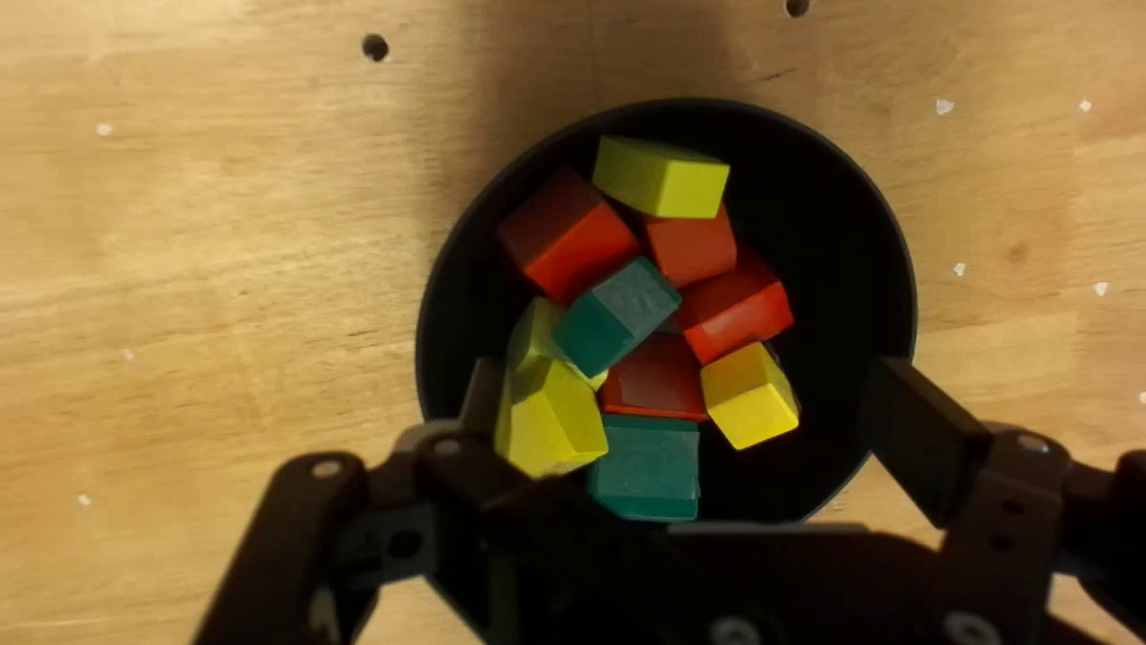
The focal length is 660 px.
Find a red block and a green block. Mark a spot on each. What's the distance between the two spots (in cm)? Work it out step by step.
Red block: at (567, 238), depth: about 22.4 cm
Green block: at (619, 312), depth: about 21.9 cm
Offset in the image plane: about 3.1 cm
Depth offset = 22.4 - 21.9 = 0.5 cm
Distance = sqrt(offset in the image plane^2 + depth offset^2) = sqrt(3.1^2 + 0.5^2) = 3.1 cm
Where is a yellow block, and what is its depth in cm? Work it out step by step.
Location: (749, 399)
Opposite edges: (731, 353), (765, 439)
Apparent span = sqrt((765 - 731)^2 + (439 - 353)^2) = 92 px
Physical span: about 3.3 cm
Depth = focal length * physical span / apparent span = 660 * 3.3 / 92 = 23.7 cm
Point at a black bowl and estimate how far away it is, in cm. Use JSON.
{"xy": [809, 213], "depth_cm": 23.9}
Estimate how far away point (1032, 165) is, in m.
0.281
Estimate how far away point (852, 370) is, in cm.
25.1
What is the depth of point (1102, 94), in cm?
27.4
